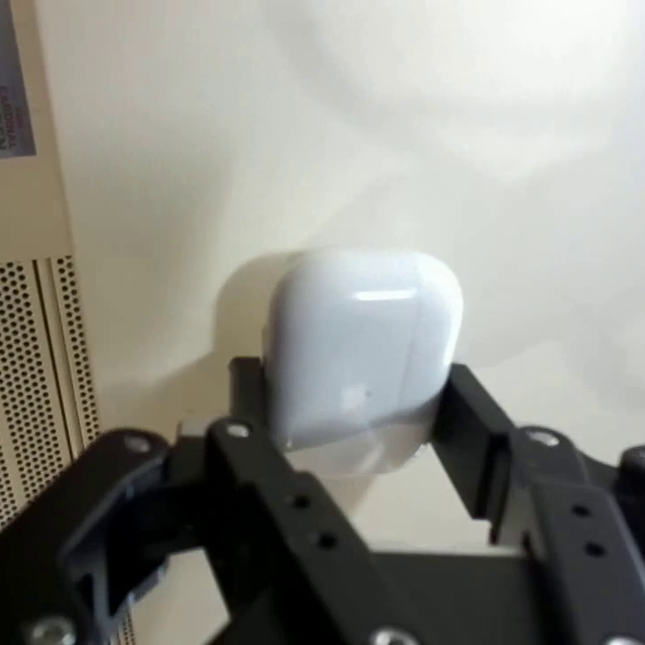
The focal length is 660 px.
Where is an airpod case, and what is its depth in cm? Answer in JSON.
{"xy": [362, 350], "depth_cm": 14.8}
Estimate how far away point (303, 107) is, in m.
0.147
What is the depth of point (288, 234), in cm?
16.0
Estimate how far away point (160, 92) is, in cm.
14.0
